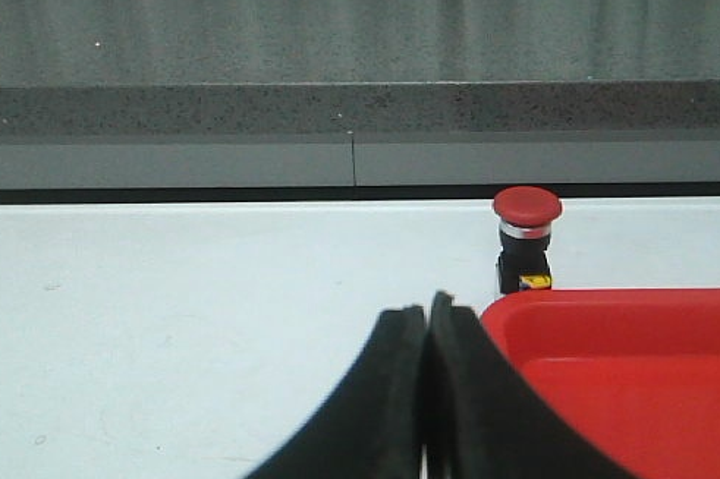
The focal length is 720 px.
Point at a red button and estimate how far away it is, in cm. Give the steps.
Position in the image: (530, 207)
Edges: (493, 206), (562, 206)
Size in pixels = 562 - 493 = 69 px
Real size ≈ 3.8 cm
Depth = focal length × real size / size in pixels = 720 × 3.8 / 69 = 39.7 cm
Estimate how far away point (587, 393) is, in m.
0.368
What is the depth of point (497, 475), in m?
0.070
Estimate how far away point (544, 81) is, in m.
0.523
